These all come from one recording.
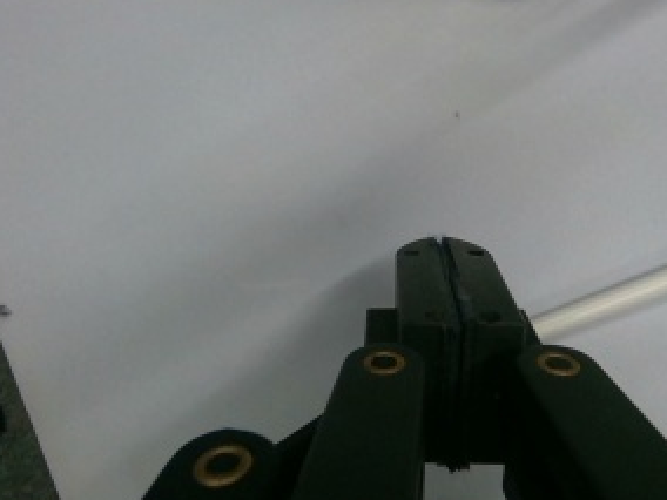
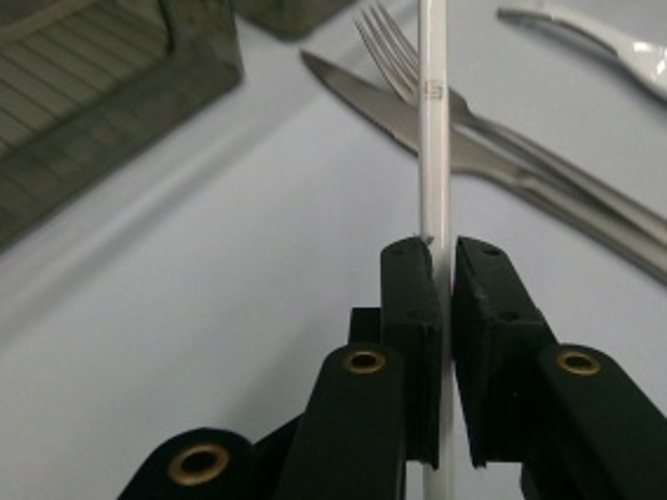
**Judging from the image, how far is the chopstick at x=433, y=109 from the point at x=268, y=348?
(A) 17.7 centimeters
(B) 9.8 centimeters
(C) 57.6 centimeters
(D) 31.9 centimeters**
(B) 9.8 centimeters

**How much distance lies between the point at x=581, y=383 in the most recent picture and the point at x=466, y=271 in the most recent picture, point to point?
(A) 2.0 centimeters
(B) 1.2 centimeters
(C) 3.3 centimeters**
(C) 3.3 centimeters

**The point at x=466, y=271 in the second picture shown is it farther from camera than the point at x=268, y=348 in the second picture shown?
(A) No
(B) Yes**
(A) No

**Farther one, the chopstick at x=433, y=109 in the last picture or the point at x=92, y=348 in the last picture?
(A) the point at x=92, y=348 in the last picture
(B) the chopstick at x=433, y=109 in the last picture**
(A) the point at x=92, y=348 in the last picture

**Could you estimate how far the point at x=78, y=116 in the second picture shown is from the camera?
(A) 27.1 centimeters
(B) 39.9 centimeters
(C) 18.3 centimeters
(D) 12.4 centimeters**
(C) 18.3 centimeters

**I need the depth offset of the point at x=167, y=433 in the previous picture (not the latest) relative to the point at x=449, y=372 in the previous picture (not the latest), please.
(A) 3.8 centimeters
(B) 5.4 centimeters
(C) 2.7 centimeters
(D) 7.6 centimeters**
(A) 3.8 centimeters

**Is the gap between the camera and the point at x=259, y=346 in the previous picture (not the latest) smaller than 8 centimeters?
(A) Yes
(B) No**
(B) No

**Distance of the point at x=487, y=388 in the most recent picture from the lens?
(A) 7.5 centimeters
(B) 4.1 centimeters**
(A) 7.5 centimeters

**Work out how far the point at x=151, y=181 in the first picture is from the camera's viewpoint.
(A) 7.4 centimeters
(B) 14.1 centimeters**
(B) 14.1 centimeters

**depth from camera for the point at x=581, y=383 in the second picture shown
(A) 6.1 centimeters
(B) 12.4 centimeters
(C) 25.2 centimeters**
(A) 6.1 centimeters

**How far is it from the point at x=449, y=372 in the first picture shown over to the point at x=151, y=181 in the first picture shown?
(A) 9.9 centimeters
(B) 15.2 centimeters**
(A) 9.9 centimeters

